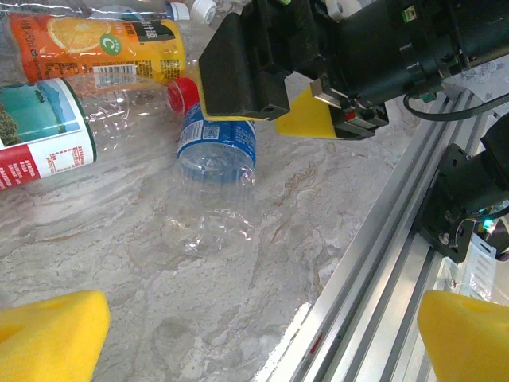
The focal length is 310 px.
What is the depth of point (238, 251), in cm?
26.5
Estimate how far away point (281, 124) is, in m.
0.293
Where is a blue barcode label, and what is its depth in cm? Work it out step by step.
Position in the image: (237, 134)
Endpoints: (182, 128), (254, 136)
Span in pixels = √((254 − 182)² + (136 − 128)²) = 72 px
Physical span ≈ 5.9 cm
Distance from the camera = focal length × physical span ÷ span in pixels = 310 × 5.9 ÷ 72 = 25.4 cm
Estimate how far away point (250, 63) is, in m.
0.170
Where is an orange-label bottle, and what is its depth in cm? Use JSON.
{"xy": [59, 47], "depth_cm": 22.4}
